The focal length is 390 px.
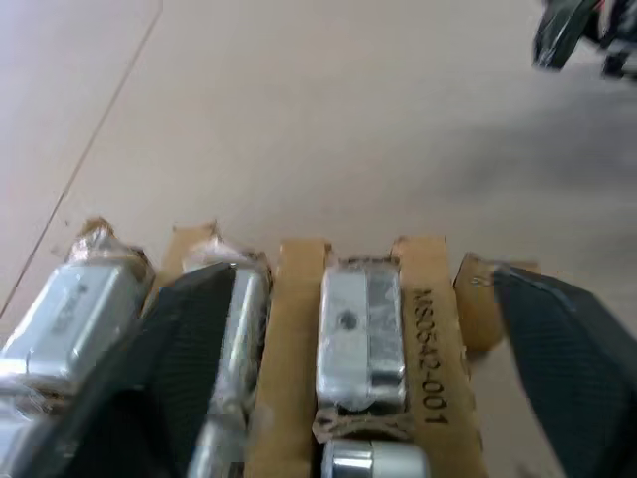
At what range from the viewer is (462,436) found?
10.5 cm

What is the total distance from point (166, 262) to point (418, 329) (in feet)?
0.32

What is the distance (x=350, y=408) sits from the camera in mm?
103

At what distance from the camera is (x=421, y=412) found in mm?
109

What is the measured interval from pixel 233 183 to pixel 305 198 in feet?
0.14

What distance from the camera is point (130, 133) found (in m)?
0.26

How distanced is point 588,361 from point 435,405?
54 mm

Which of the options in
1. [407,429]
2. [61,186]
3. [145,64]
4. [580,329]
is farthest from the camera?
[145,64]

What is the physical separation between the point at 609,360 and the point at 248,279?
98mm

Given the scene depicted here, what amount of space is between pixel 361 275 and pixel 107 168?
0.19m

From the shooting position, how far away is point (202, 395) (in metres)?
0.08

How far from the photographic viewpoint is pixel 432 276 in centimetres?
13.7

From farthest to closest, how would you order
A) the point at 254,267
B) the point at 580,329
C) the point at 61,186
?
1. the point at 61,186
2. the point at 254,267
3. the point at 580,329

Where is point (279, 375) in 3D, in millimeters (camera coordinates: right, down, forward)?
(-13, 42, 120)

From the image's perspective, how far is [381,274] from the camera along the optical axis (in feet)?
0.40

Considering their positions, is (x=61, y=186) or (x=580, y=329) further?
(x=61, y=186)

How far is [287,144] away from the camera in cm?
23.7

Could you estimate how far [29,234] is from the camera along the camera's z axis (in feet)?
0.67

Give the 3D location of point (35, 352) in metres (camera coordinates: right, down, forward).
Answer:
(-0.085, 0.033, 0.115)

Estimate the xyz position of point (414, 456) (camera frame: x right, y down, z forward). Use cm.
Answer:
(2.2, 5.2, 9.3)

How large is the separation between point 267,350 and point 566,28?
0.581 feet

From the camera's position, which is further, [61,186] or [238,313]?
[61,186]
